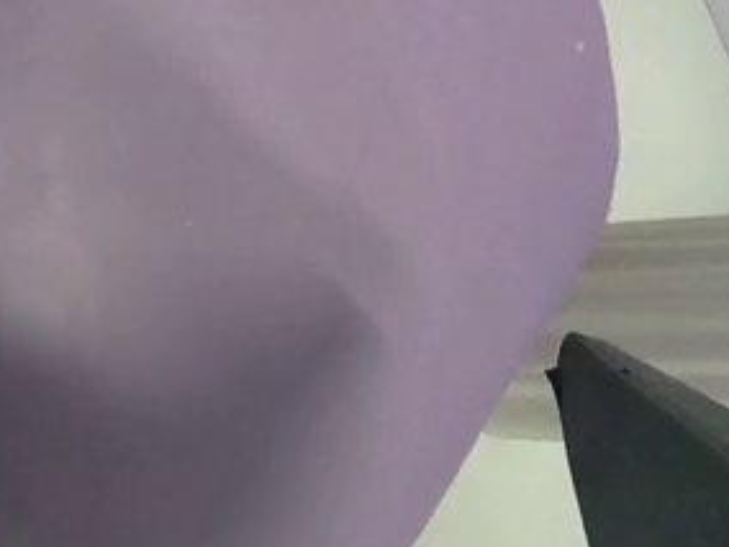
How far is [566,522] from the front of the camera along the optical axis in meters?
0.46

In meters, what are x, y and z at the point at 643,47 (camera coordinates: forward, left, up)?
(0.575, -0.156, 0.128)

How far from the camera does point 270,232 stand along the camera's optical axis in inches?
5.66

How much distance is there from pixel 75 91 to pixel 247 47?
0.093 ft

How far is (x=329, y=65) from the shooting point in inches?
6.17

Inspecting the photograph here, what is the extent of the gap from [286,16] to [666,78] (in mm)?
499

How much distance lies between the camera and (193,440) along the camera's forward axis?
0.445 feet

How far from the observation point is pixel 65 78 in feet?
0.41

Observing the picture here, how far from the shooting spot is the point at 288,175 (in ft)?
0.48

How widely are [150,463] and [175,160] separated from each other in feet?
0.13

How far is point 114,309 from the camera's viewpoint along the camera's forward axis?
0.423 feet

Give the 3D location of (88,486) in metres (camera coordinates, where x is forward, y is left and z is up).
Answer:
(0.128, 0.036, -0.028)

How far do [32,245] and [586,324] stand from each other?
0.836 feet

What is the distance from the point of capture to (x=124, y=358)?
130mm

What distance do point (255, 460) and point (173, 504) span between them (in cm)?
1.3

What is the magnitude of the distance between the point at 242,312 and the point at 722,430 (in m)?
0.06

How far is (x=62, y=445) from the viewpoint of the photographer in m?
0.13

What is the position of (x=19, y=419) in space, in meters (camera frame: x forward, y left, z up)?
(0.123, 0.043, -0.018)
